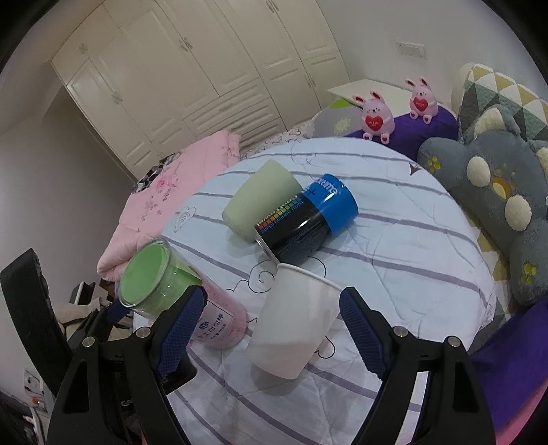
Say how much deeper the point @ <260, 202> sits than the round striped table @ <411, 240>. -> 6.3 cm
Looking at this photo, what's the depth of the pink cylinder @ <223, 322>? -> 18.7 cm
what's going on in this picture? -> a black gripper is reaching over a round, striped white table with cups, a dark blue can and a pink and green container on it, in a room with white cabinets and plush toys.
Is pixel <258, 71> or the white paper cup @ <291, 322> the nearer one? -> the white paper cup @ <291, 322>
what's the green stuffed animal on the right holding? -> the stuffed animal there is grey, not green
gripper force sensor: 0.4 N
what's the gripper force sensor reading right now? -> 0.4 N
